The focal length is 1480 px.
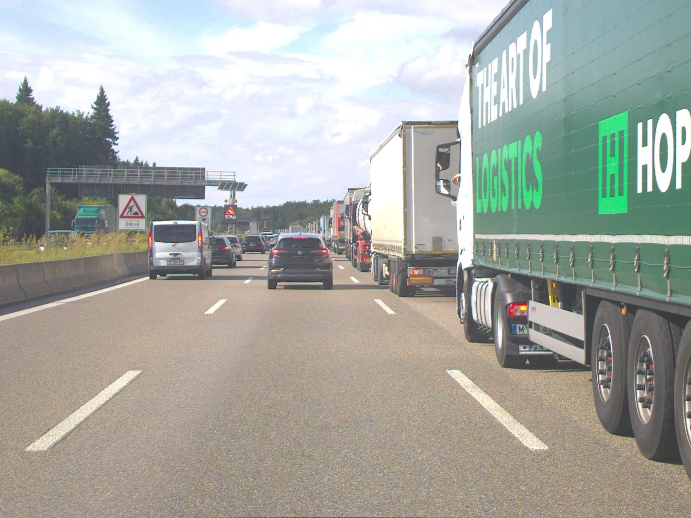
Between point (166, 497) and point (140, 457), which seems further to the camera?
point (140, 457)

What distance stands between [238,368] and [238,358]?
4.43 ft

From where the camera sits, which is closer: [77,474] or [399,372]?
[77,474]

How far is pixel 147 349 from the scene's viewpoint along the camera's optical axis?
1954cm

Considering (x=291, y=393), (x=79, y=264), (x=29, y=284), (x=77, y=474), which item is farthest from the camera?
(x=79, y=264)

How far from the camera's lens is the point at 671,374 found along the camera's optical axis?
915 centimetres

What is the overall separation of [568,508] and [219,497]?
2009mm

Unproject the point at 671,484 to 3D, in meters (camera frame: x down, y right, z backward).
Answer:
(1.39, 2.03, -9.24)

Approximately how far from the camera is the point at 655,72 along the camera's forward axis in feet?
31.1

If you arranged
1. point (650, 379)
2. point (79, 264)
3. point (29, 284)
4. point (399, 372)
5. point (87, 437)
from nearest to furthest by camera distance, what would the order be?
point (650, 379) → point (87, 437) → point (399, 372) → point (29, 284) → point (79, 264)

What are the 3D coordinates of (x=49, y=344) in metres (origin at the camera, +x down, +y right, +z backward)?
(1.17, -4.07, -20.31)

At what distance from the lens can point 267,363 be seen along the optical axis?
1765 cm

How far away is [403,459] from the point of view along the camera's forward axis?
10173 millimetres

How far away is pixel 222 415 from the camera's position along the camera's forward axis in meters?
12.6

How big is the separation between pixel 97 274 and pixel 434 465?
35808 millimetres

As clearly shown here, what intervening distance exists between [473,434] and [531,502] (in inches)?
110

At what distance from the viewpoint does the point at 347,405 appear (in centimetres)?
1319

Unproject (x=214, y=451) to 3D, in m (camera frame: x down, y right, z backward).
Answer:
(1.36, -0.92, -10.46)

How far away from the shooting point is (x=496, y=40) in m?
18.1

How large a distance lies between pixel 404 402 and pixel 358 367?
350 cm

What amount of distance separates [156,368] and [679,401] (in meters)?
8.58

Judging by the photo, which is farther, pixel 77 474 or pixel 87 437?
pixel 87 437

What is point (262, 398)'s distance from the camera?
45.4 ft
